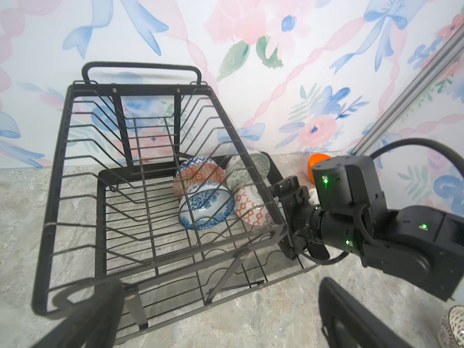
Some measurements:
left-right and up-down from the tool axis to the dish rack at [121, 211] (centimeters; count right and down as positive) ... -19.6, 15.5
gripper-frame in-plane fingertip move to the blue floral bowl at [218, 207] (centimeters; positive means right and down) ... -0.1, 16.2
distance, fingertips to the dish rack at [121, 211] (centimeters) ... 36.7
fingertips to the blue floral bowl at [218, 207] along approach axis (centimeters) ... 28.6
